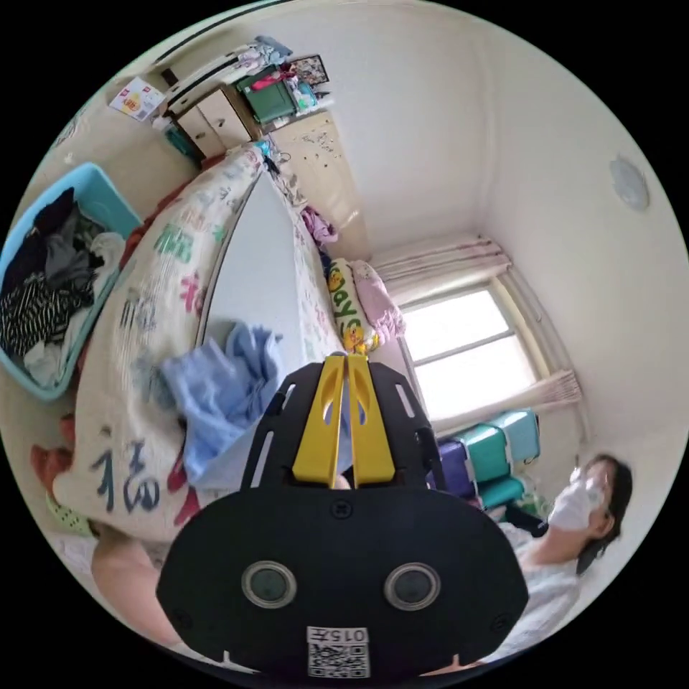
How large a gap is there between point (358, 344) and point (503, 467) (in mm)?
1543

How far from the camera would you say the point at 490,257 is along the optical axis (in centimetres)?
203.7

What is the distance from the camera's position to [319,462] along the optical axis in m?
0.065

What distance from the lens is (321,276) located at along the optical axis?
5.631 feet

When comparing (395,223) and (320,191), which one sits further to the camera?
(395,223)

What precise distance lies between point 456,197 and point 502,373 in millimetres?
2225

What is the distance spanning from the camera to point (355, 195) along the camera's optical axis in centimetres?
178.4

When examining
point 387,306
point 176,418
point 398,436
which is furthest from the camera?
point 387,306

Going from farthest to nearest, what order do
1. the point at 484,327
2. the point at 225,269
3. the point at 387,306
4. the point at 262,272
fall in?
the point at 484,327 > the point at 387,306 > the point at 262,272 > the point at 225,269

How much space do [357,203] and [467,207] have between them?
59.56 inches

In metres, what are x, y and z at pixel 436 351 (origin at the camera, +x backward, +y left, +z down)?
(-2.274, -1.074, -0.005)

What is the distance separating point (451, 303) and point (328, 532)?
111.90 inches

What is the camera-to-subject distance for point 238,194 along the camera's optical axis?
1.926 ft

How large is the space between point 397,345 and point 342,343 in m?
0.778

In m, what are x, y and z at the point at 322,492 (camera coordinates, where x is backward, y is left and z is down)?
(-0.050, 0.007, 0.041)

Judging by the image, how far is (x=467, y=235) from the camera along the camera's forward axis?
2.353 meters

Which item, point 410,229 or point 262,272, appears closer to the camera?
point 262,272

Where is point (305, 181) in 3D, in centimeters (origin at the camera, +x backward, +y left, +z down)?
(-147.3, 39.0, -159.2)

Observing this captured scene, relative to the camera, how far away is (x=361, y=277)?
1.810 m

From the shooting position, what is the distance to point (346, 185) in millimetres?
1659

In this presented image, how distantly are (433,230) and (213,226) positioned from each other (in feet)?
9.198

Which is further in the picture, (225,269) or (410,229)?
(410,229)

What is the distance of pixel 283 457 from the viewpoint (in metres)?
0.065
